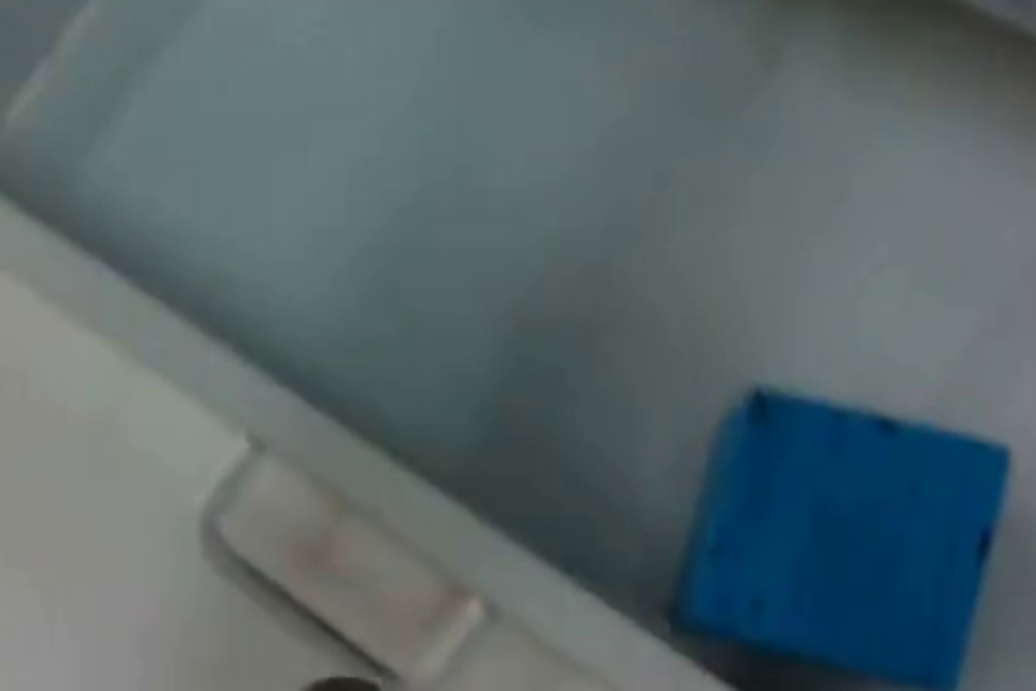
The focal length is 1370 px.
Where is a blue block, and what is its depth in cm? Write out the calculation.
Position in the image: (840, 543)
Edge pixels: (810, 662), (871, 414)
Size in the image = sqrt((871 - 810)^2 + (662 - 414)^2) = 255 px
True size ≈ 5.3 cm
Distance = focal length * true size / size in the image = 1370 * 5.3 / 255 = 28.5 cm
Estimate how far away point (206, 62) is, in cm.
36.3
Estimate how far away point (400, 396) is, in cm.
34.0
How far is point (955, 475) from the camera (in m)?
0.28
